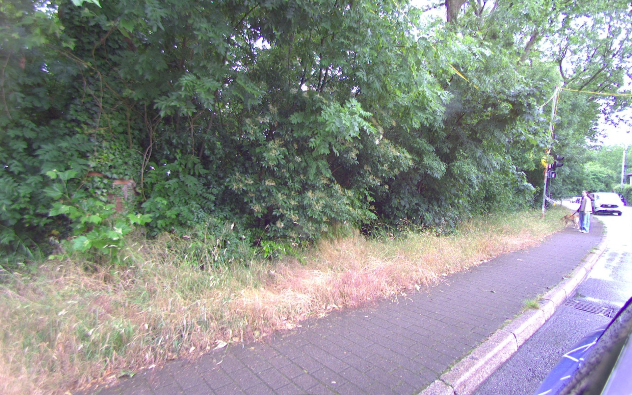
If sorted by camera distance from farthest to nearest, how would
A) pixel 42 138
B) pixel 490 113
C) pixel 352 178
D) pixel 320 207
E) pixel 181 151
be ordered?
pixel 490 113 → pixel 352 178 → pixel 320 207 → pixel 181 151 → pixel 42 138

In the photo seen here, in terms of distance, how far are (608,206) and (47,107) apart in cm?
3839

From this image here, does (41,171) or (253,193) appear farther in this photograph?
(253,193)

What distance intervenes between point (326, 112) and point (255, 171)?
1547mm

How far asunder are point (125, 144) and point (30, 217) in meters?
1.26

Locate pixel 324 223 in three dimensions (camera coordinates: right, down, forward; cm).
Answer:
(22, 49, 558)

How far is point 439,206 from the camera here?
872 centimetres

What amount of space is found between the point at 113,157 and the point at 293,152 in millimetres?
2621

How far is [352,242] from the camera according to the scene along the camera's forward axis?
6.68 m

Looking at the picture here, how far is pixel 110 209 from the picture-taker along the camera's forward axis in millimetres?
3904

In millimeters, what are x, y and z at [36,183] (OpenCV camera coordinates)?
(-2833, -98, 3359)

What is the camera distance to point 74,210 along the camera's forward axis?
11.6 ft

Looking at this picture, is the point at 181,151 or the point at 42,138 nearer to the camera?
the point at 42,138

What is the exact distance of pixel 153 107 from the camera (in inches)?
140

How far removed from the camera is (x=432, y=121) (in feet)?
22.3

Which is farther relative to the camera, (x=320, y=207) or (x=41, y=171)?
(x=320, y=207)

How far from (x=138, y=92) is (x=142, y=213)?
132 centimetres

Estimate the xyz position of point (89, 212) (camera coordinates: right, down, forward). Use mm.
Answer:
(-2324, 191, 3415)

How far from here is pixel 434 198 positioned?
353 inches

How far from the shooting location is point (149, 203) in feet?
13.3

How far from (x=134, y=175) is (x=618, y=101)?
89.4ft

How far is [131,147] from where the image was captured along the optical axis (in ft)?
13.4

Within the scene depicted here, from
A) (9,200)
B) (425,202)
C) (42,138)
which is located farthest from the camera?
(425,202)
